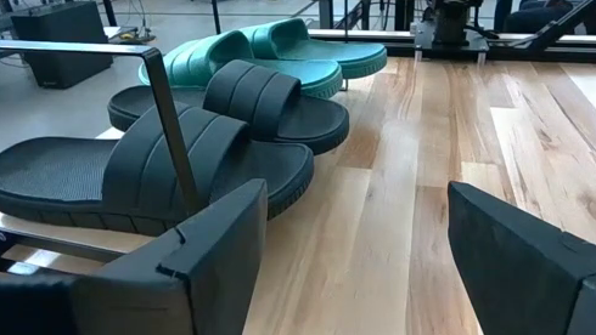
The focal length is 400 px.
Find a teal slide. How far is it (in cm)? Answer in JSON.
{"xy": [282, 43], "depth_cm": 52.3}
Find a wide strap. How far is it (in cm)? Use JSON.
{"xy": [249, 91], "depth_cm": 33.7}
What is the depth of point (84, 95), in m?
2.878
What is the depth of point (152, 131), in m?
0.253
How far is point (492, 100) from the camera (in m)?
0.543
